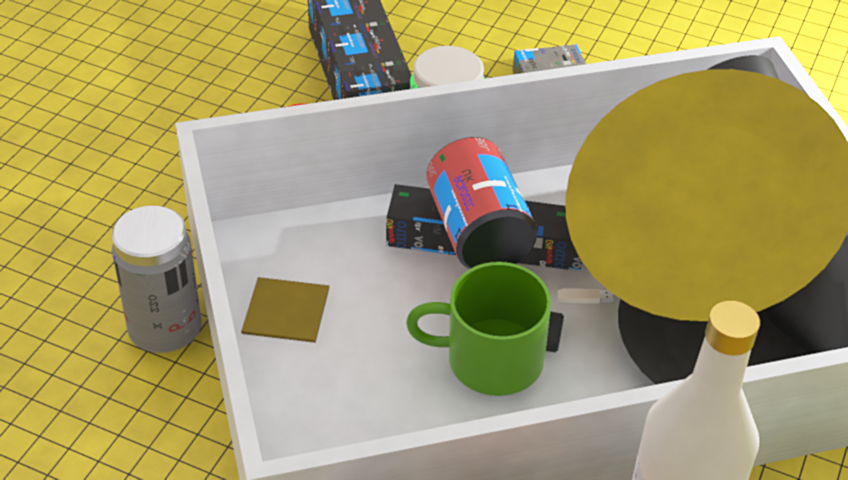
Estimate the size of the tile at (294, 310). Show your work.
Actual size ≈ 6.6 cm
Edges: (249, 305), (322, 314)
Size in the image = sqrt((322 - 249)^2 + (314 - 305)^2) = 74 px
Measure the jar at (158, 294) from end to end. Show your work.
Actual size ≈ 13.2 cm
Edges: (144, 207), (168, 351)
Size in the image = sqrt((168 - 144)^2 + (351 - 207)^2) = 146 px
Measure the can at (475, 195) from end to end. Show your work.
Actual size ≈ 12.2 cm
Edges: (451, 142), (506, 262)
Size in the image = sqrt((506 - 451)^2 + (262 - 142)^2) = 132 px
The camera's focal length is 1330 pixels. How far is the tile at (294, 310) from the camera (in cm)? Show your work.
Depth = focal length * actual size / size in the image = 1330 * 6.6 / 74 = 118.6 cm
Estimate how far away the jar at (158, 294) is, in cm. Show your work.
Depth = focal length * actual size / size in the image = 1330 * 13.2 / 146 = 120.2 cm
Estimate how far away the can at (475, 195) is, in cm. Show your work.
Depth = focal length * actual size / size in the image = 1330 * 12.2 / 132 = 122.9 cm
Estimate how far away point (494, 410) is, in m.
1.134
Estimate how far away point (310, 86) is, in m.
1.444
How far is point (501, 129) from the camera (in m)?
1.301
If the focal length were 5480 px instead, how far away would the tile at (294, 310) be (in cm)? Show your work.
Depth = focal length * actual size / size in the image = 5480 * 6.6 / 74 = 488.8 cm
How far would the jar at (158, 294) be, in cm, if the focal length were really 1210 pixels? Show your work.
Depth = focal length * actual size / size in the image = 1210 * 13.2 / 146 = 109.4 cm
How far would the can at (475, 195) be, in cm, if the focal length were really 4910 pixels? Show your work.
Depth = focal length * actual size / size in the image = 4910 * 12.2 / 132 = 453.8 cm
